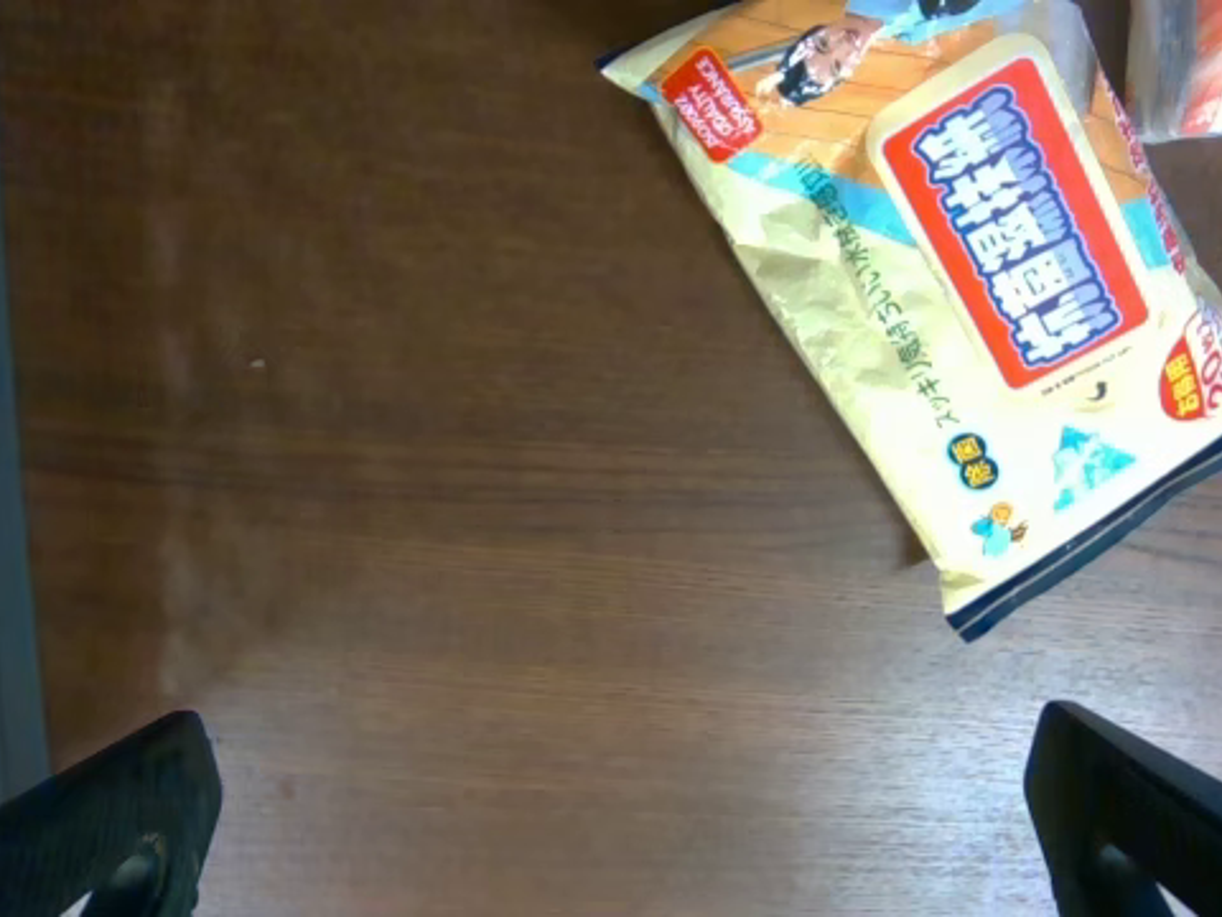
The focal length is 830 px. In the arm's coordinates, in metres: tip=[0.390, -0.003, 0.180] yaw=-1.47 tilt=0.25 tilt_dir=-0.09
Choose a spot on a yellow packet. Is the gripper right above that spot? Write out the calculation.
Yellow packet: pixel (907, 143)
Going straight down, the gripper lands at: (600, 443)
Error right in the image ~ 0.087 m
Error up in the image ~ 0.092 m
Image right, in the arm's axes = (cos(yaw), sin(yaw)) = (cos(-1.47), sin(-1.47)) = (0.101, -0.995)
Image up, in the arm's axes = (-sin(yaw), cos(yaw)) = (0.995, 0.101)
Move = error right * image right + error up * image up = 0.087 * (0.101, -0.995) + 0.092 * (0.995, 0.101) = (0.100, -0.077) m
Goal = tip + move = (0.390, -0.003) + (0.100, -0.077) = (0.490, -0.080) m
Length of the move = sqrt(0.100**2 + (-0.077)**2) = 0.126 m
Lined up (within 0.02 m)? 0.126 >= 0.02, so no
